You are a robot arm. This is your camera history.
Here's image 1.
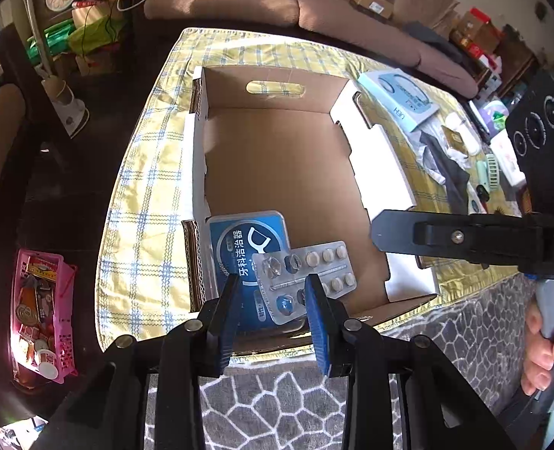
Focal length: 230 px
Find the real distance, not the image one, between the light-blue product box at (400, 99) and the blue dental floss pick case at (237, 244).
0.386 metres.

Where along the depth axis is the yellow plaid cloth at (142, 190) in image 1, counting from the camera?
0.194 metres.

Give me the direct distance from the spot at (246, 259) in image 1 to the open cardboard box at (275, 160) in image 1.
0.120 metres.

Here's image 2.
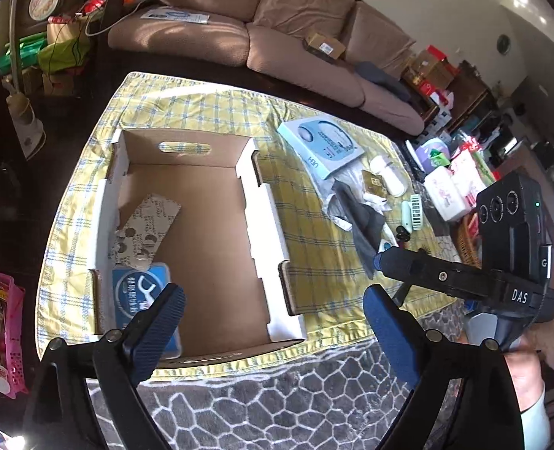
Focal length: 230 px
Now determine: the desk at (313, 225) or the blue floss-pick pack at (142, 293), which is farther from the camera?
The desk.

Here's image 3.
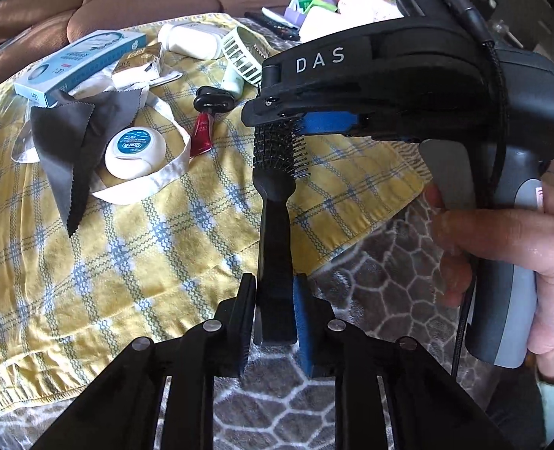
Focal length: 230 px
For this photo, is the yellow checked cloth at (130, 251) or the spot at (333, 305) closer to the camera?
The yellow checked cloth at (130, 251).

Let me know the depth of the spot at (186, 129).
0.177 metres.

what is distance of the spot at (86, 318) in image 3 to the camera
0.088 metres.

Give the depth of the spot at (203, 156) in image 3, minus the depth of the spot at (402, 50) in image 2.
-1.042 metres.

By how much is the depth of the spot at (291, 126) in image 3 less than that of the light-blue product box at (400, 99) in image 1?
0.170 metres.

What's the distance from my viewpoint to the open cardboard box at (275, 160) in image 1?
0.235 metres.

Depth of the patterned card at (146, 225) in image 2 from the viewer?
0.223 metres.

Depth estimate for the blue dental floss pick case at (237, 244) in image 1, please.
0.161 metres.

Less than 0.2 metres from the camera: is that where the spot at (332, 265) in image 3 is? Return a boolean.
True

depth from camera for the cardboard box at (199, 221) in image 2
0.272 metres.

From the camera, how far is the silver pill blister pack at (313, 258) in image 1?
0.173 metres.

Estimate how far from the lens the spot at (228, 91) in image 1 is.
0.228 metres.

